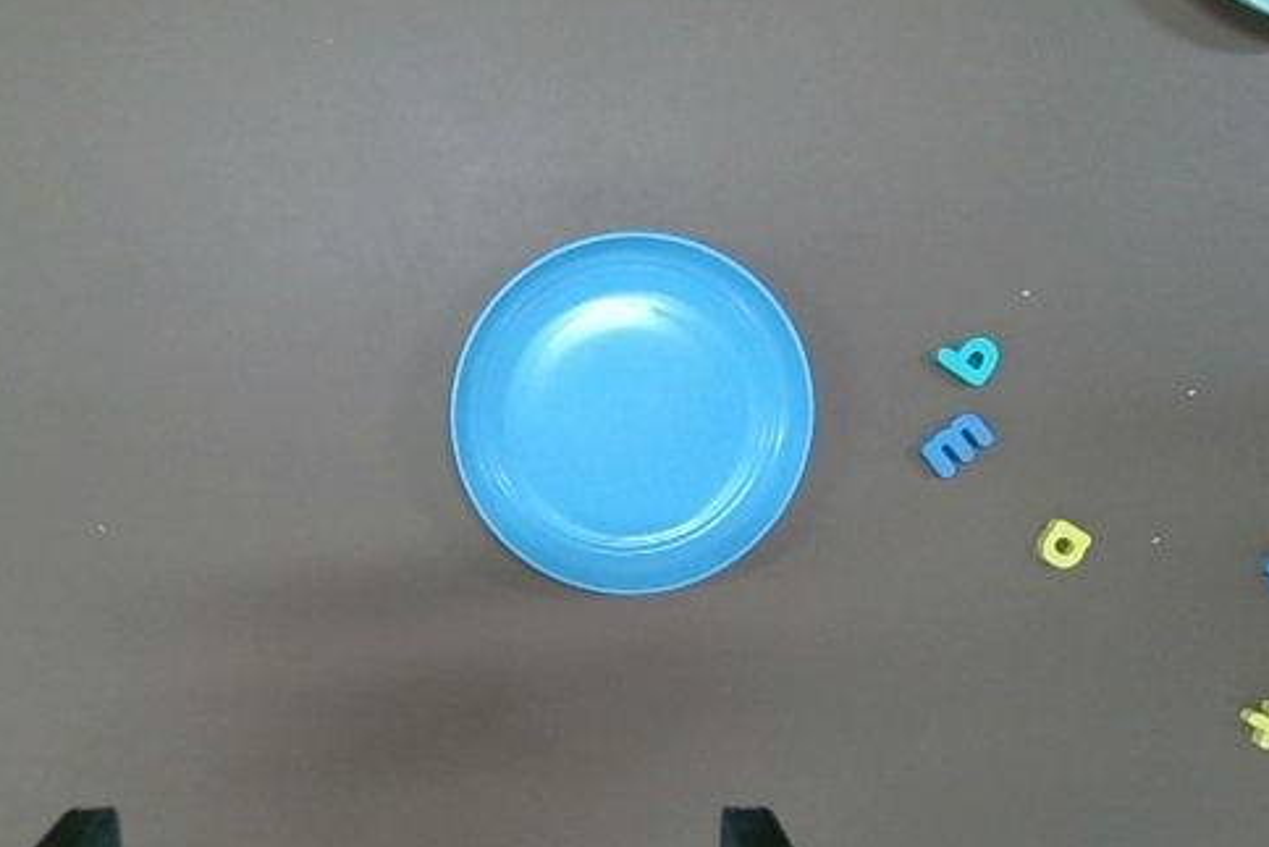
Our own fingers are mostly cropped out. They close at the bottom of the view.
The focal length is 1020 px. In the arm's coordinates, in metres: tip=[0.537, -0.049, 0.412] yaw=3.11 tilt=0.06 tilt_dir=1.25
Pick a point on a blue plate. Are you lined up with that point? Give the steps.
Blue plate: pixel (633, 376)
Where the gripper would land: (481, 455)
Gap right in the picture: about 0.085 m
Gap up in the picture: about 0.041 m
Picture right, in the arm's axes = (cos(yaw), sin(yaw)) = (cos(3.11), sin(3.11)) = (-1.000, 0.032)
Picture up, in the arm's axes = (-sin(yaw), cos(yaw)) = (-0.032, -1.000)
Move = gap right * picture right + gap up * picture up = 0.085 * (-1.000, 0.032) + 0.041 * (-0.032, -1.000) = (-0.086, -0.038) m
Goal = tip + move = (0.537, -0.049) + (-0.086, -0.038) = (0.451, -0.087) m
Length of the move = sqrt((-0.086)^2 + (-0.038)^2) = 0.094 m
Lined up (within 0.02 m)? 0.094 >= 0.02, so no
